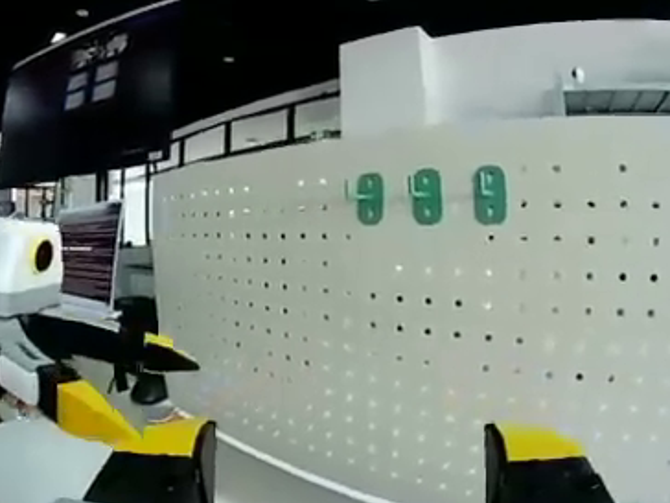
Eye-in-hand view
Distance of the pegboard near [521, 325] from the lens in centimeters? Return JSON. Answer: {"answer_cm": 26.9}
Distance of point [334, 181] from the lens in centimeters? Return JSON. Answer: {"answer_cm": 35.4}
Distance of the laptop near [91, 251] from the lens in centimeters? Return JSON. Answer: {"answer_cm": 76.7}
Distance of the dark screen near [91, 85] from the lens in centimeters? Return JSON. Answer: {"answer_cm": 66.4}
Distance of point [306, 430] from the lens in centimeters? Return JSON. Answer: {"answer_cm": 39.7}
